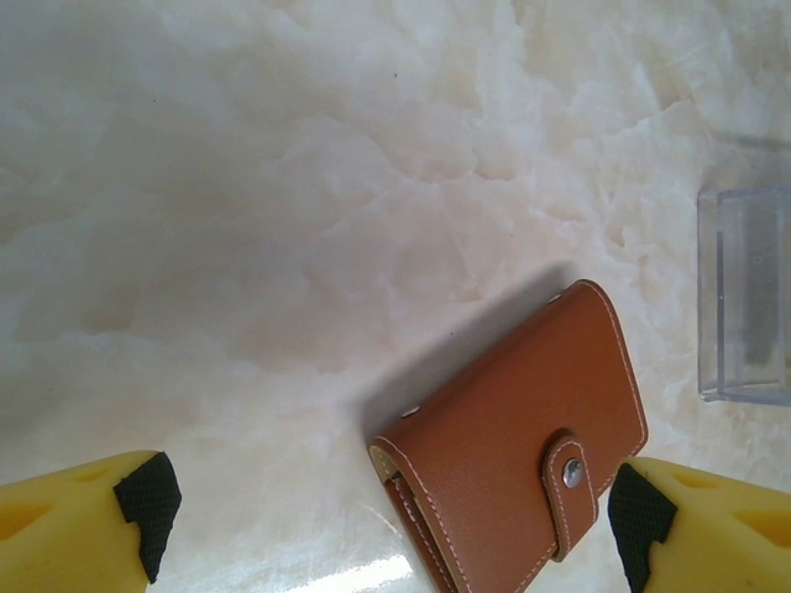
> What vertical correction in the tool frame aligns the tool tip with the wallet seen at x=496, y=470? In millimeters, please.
Move 40 millimeters down.
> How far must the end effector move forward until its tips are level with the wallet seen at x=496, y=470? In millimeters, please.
Around 42 millimeters forward.
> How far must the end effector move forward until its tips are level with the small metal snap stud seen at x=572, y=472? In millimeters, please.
Around 52 millimeters forward.
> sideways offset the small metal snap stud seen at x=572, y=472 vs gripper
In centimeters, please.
That's 6.1 centimeters right.
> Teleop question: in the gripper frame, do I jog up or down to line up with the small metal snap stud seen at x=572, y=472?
Go down.
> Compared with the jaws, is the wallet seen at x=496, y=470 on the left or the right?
Right, no doubt.
